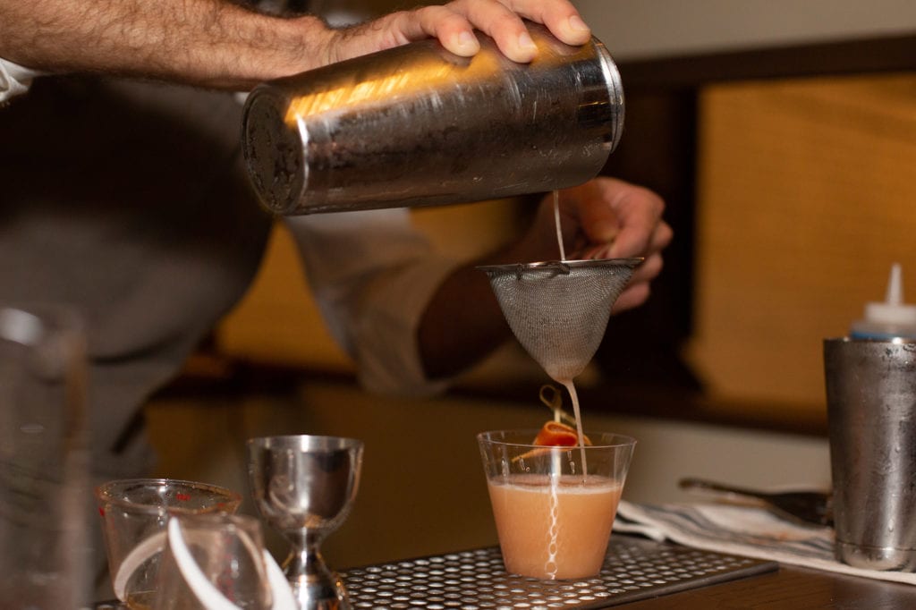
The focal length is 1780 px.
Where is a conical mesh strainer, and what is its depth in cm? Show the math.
Pixel: (560, 308)
Endpoints: (506, 320), (640, 262)
Size in the image = √((640 − 506)² + (320 − 262)²) = 146 px
Actual size ≈ 7.5 cm
Depth = focal length × actual size ÷ size in the image = 1780 × 7.5 ÷ 146 = 91.4 cm
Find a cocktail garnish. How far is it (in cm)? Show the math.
Pixel: (554, 439)
Endpoints: (512, 458), (586, 436)
Size in the image = √((586 − 512)² + (458 − 436)²) = 77 px
Actual size ≈ 3.9 cm
Depth = focal length × actual size ÷ size in the image = 1780 × 3.9 ÷ 77 = 90.2 cm
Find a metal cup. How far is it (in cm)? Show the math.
Pixel: (432, 125)
Endpoints: (245, 150), (622, 104)
Size in the image = √((622 − 245)² + (150 − 104)²) = 380 px
Actual size ≈ 16.6 cm
Depth = focal length × actual size ÷ size in the image = 1780 × 16.6 ÷ 380 = 77.8 cm
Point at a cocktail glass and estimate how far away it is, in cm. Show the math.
Pixel: (555, 501)
Endpoints: (534, 429), (562, 578)
Size in the image = √((562 − 534)² + (578 − 429)²) = 152 px
Actual size ≈ 7.4 cm
Depth = focal length × actual size ÷ size in the image = 1780 × 7.4 ÷ 152 = 86.7 cm
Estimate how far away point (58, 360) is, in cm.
60.1
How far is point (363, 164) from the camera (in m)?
0.759
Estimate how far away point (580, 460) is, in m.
0.874
